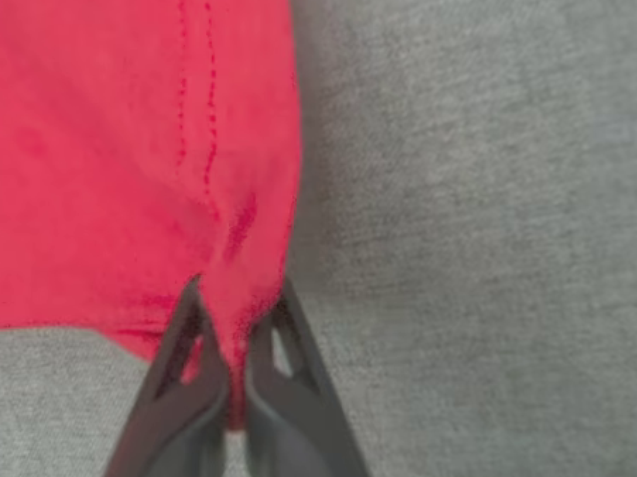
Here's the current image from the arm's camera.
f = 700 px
**Depth reading at the surface at (567,120), in inches? Digits only.**
4.3

**does the surface at (95,271) exceed 7 inches in distance from the camera
Answer yes or no.**
No

**Depth to the surface at (406,182), please. Report lengths in inches. Digits only.**
4.8

**Let me know the depth of the surface at (548,107). Report lengths in inches. Digits only.**
4.4

**How far away from the viewer does the surface at (523,425) sit, in inches? Digits only.**
4.7

**Now find how far the surface at (442,213) is from the surface at (523,425). Report lengths in inches. Digits only.**
1.5

